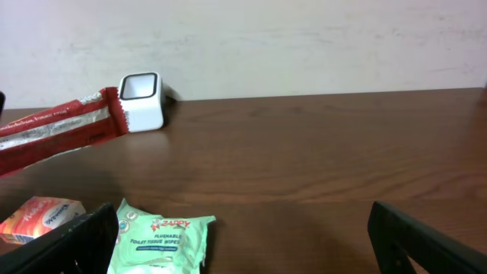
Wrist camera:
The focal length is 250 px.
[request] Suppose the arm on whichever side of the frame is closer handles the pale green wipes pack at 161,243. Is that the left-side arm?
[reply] yes
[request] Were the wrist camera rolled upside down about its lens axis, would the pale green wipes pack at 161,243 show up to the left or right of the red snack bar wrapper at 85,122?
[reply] left
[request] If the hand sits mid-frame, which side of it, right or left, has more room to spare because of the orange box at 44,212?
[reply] right
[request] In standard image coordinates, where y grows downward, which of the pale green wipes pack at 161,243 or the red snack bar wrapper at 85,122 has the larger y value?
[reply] the pale green wipes pack
